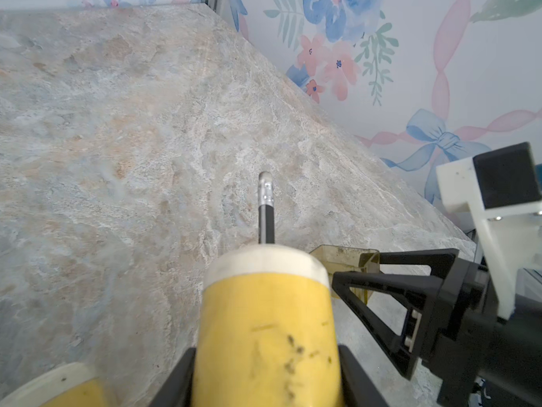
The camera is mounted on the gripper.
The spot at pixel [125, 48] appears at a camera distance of 40.4 cm.
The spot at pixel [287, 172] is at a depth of 39.1 cm.
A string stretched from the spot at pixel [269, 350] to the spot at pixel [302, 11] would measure 59.5 cm.
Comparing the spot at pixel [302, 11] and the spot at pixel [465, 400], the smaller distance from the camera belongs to the spot at pixel [465, 400].
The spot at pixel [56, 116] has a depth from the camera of 30.0 cm.
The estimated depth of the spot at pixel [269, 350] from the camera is 7.0 cm.
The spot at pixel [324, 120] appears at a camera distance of 50.3 cm.
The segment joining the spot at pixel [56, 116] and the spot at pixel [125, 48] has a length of 16.7 cm.
